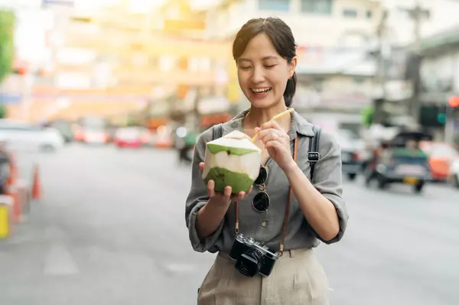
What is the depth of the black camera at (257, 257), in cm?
230.9
